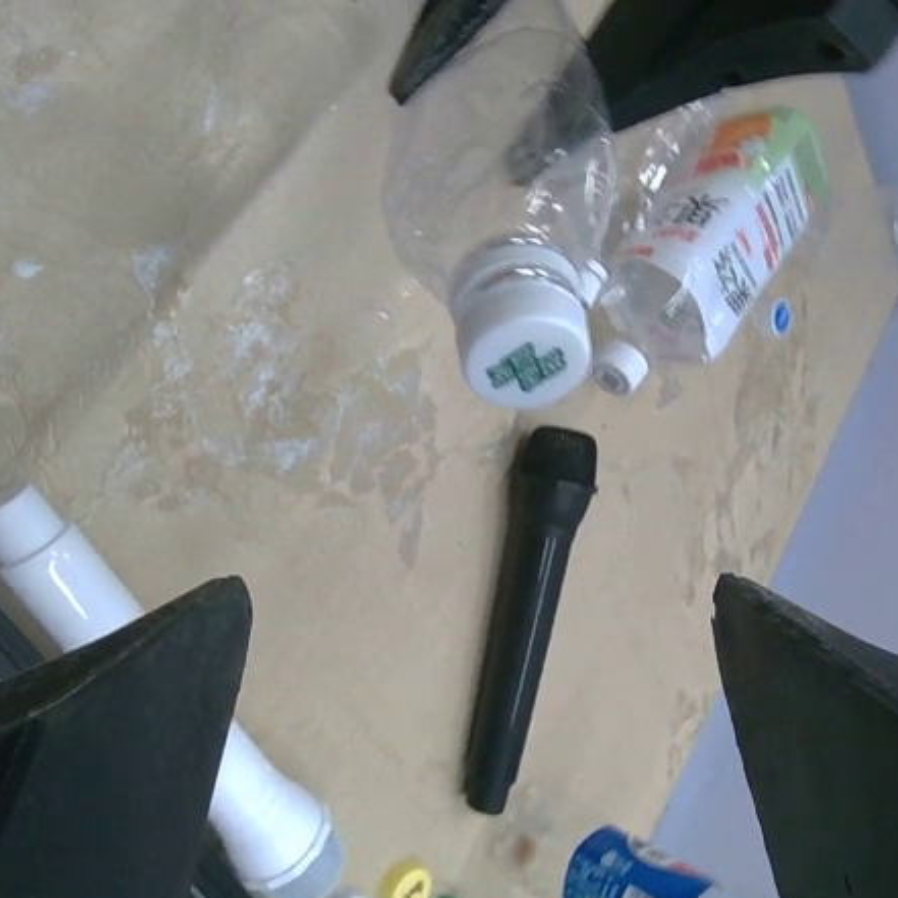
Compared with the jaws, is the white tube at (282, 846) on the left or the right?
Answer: Left.
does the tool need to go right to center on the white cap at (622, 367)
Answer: Yep.
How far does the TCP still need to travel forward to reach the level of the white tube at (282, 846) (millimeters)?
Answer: Around 28 mm.
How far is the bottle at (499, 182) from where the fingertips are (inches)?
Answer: Around 4.1 in.
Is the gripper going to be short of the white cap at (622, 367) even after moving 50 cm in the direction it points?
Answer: Nope.
